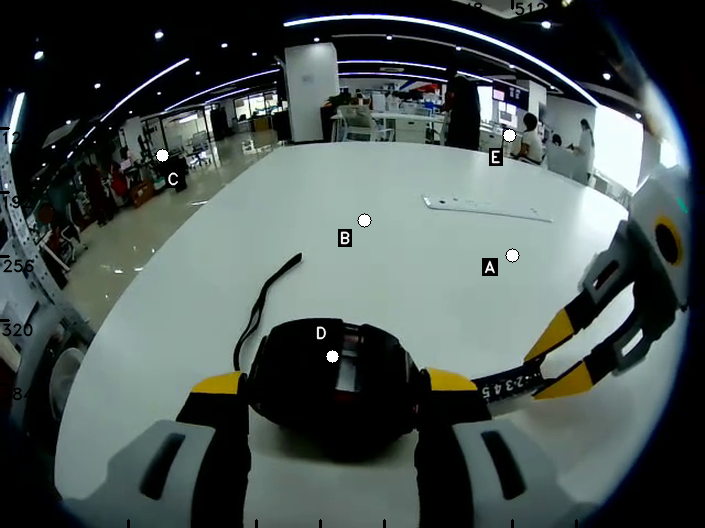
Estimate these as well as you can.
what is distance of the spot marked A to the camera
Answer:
248 mm
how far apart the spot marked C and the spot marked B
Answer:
5386 mm
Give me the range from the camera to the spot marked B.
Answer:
320 mm
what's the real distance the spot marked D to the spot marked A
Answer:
289 mm
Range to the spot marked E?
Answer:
2406 mm
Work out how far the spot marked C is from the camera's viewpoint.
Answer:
3387 mm
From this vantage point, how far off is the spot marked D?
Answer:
82 mm
